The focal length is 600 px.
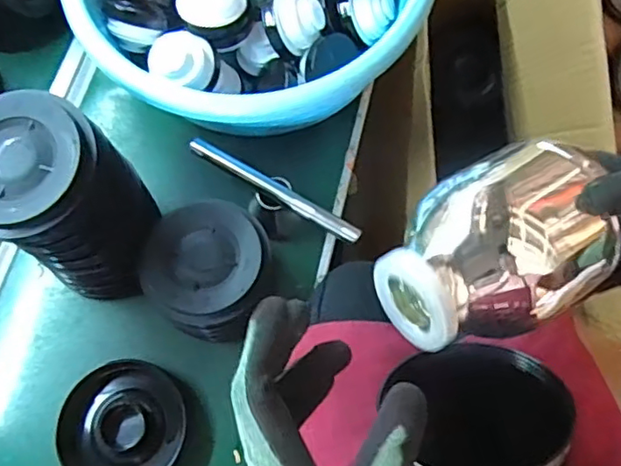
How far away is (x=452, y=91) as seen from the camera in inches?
32.61

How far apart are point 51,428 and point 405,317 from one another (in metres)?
0.40

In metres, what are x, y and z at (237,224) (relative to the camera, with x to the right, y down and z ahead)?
(-0.069, -0.008, 0.571)

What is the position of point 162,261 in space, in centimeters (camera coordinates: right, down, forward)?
(-13.9, 2.7, 56.2)

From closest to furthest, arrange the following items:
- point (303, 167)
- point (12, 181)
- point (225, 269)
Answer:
point (12, 181) → point (225, 269) → point (303, 167)

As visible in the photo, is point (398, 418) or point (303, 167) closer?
point (398, 418)

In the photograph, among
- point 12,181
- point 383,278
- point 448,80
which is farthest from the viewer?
point 448,80

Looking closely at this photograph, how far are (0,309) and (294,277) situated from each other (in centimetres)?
31.7

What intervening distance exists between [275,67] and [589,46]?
32.3 cm

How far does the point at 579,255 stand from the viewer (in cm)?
34.1

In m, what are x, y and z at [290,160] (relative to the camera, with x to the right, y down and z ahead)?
(-0.024, -0.085, 0.707)

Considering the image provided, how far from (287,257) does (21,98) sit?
30.2 cm

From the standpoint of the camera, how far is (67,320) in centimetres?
62.7

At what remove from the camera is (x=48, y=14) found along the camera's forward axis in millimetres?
703

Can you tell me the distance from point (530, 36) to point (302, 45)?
23.6 centimetres

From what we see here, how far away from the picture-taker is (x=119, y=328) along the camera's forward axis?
640 millimetres

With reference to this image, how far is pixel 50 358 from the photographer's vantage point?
606mm

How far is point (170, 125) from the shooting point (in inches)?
27.97

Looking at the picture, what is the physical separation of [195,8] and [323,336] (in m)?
0.37

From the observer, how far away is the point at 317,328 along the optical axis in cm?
51.0

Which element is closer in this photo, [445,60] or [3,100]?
[3,100]

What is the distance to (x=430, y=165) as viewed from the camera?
725mm

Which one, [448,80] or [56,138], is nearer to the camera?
[56,138]
